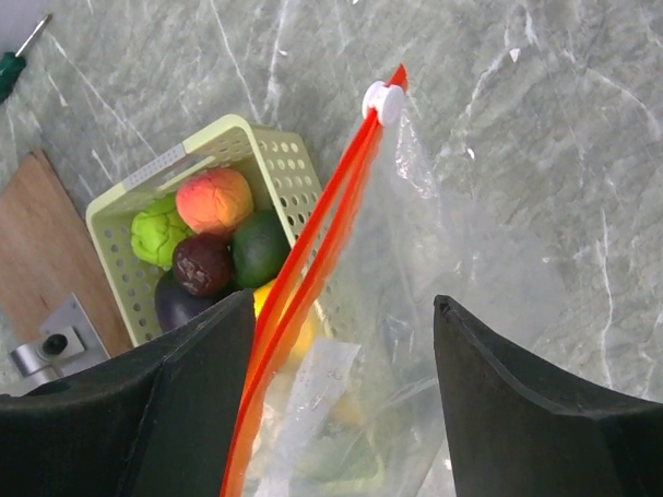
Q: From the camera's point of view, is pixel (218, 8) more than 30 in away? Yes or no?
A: No.
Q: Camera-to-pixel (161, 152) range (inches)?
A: About 19.8 in.
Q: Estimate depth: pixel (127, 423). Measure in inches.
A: About 2.8 in.
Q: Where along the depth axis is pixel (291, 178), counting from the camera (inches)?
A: About 14.6 in.
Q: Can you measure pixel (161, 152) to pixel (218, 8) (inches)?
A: About 6.1 in.
